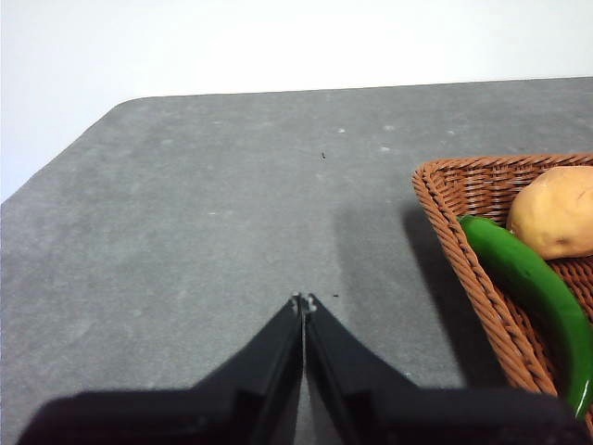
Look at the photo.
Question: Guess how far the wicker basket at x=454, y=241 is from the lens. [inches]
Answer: 9.9 in.

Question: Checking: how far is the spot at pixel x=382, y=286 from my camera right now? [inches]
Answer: 12.4 in.

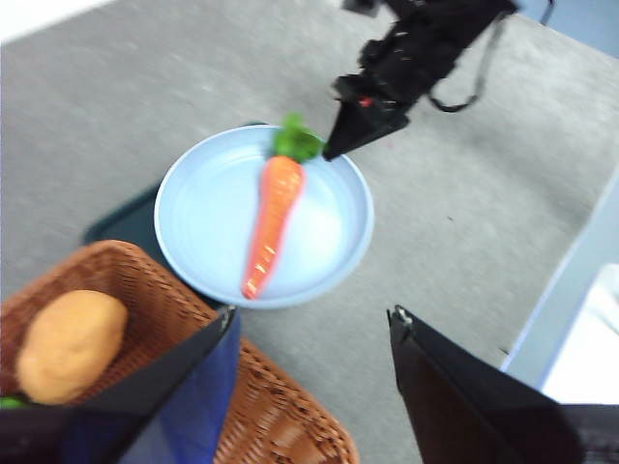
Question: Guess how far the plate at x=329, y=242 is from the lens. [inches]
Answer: 18.7 in.

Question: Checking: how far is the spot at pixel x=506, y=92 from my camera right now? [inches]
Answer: 27.1 in.

